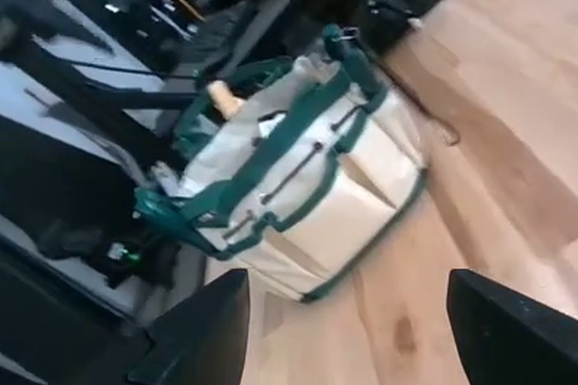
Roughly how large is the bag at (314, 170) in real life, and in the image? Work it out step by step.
Physical size ~ 19.8 cm
Edges: (215, 256), (400, 97)
Apparent size = sqrt((400 - 215)**2 + (256 - 97)**2) = 244 px
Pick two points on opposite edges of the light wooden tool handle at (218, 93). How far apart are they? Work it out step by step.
Physical size ~ 3.8 cm
Edges: (209, 84), (236, 111)
Apparent size = sqrt((236 - 209)**2 + (111 - 84)**2) = 38 px
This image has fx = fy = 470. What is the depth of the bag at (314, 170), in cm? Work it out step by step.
Depth = focal length * physical size / apparent size = 470 * 19.8 / 244 = 38.1 cm
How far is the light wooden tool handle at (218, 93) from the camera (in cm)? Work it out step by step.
Depth = focal length * physical size / apparent size = 470 * 3.8 / 38 = 47.0 cm
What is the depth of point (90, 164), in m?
2.944
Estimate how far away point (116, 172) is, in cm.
302.7
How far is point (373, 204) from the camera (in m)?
0.392
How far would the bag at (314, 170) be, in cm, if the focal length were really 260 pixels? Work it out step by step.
Depth = focal length * physical size / apparent size = 260 * 19.8 / 244 = 21.1 cm
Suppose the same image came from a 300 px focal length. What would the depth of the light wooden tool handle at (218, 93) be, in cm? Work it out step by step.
Depth = focal length * physical size / apparent size = 300 * 3.8 / 38 = 30.0 cm
